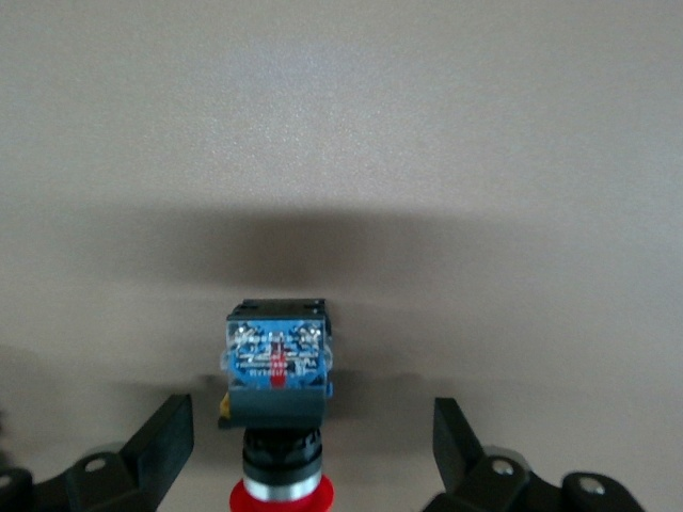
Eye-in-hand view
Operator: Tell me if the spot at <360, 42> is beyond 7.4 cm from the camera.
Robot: yes
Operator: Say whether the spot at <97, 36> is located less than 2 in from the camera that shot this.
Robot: no
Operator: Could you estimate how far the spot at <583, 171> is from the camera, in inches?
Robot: 6.2 in
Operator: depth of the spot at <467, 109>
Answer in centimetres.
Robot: 15.2 cm
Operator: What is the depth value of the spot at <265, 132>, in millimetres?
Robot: 151 mm
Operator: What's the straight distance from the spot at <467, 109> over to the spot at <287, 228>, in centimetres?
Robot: 8.0 cm
